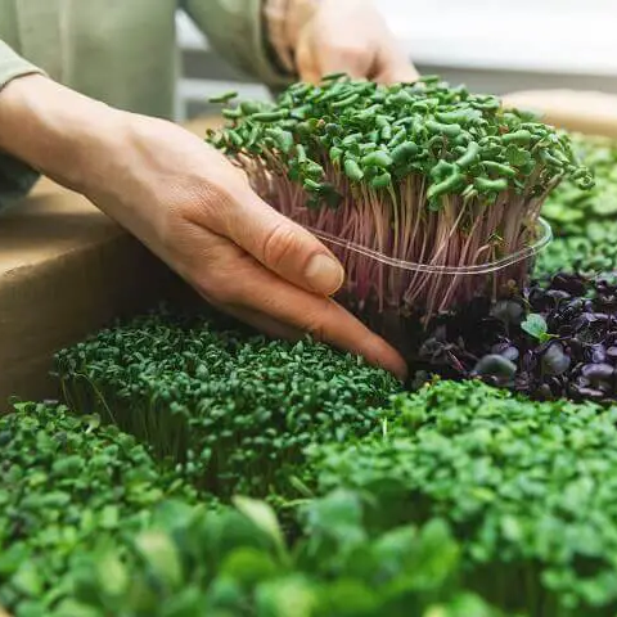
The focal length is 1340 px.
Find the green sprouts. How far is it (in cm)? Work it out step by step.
Pixel: (404, 181)
Opposite edges: (208, 135), (589, 187)
Size in the image = sqrt((589 - 208)**2 + (187 - 135)**2) = 385 px
Real size ~ 15.5 cm
Distance = focal length * real size / size in the image = 1340 * 15.5 / 385 = 53.9 cm
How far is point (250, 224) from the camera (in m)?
0.52
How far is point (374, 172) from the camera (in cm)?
51.4
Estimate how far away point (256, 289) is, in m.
0.53
